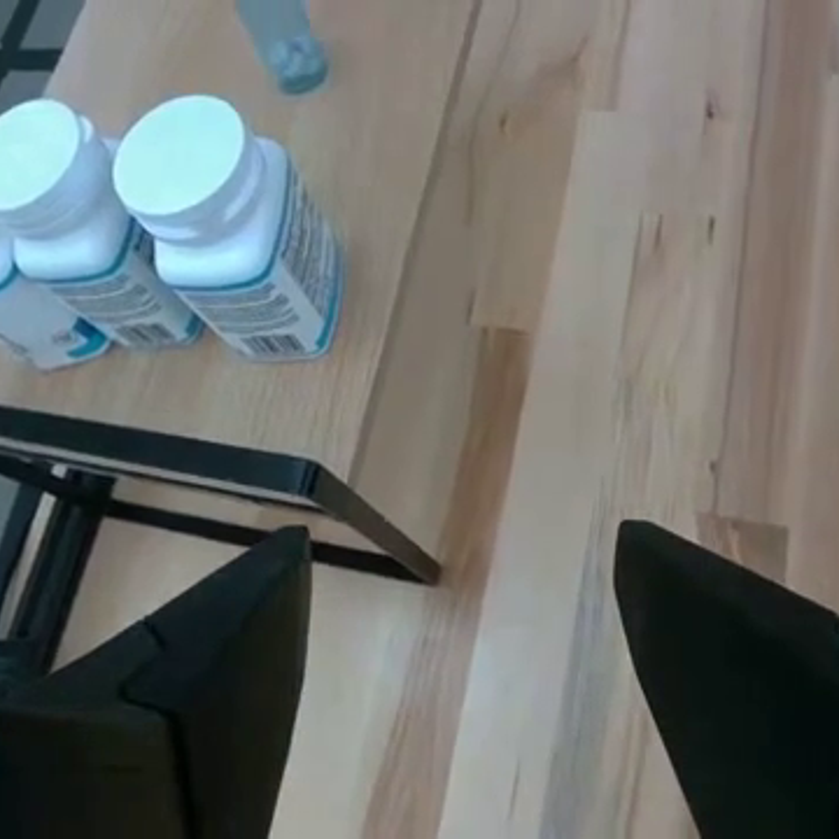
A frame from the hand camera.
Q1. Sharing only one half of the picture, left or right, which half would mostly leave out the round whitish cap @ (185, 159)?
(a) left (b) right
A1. b

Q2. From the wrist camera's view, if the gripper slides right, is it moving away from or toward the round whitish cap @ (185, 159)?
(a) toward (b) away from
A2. b

